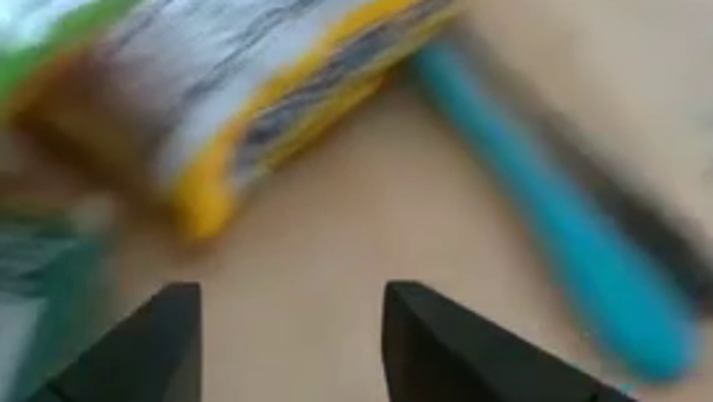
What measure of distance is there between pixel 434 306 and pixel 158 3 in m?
0.125

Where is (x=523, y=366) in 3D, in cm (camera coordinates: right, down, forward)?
(1.5, 1.5, 8.3)

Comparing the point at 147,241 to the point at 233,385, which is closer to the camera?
the point at 233,385

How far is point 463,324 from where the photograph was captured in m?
0.094

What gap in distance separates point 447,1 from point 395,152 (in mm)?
42

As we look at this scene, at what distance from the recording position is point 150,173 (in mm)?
195

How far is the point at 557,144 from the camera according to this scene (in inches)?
9.25

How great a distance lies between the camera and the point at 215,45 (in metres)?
0.193

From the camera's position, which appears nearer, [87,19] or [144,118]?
[87,19]

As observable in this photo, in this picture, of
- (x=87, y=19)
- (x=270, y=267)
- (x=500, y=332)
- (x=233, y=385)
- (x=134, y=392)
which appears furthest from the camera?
(x=270, y=267)

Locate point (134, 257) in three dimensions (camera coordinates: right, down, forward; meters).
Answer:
(-0.053, 0.013, 0.197)

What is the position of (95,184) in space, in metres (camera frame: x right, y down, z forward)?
(-0.069, -0.004, 0.213)

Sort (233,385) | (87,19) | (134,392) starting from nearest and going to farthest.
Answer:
(134,392) < (87,19) < (233,385)

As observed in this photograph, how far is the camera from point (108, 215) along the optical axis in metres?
0.206

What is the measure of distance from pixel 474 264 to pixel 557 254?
18mm

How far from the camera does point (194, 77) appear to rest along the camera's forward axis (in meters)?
0.190

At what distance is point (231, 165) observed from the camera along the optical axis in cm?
19.3

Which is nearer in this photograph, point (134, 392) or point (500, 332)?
point (134, 392)

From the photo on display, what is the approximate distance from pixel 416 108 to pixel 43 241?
0.128 metres

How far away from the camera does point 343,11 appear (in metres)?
0.208

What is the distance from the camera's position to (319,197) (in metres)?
0.216

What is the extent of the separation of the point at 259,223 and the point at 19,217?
0.073 m

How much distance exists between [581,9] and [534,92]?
50mm
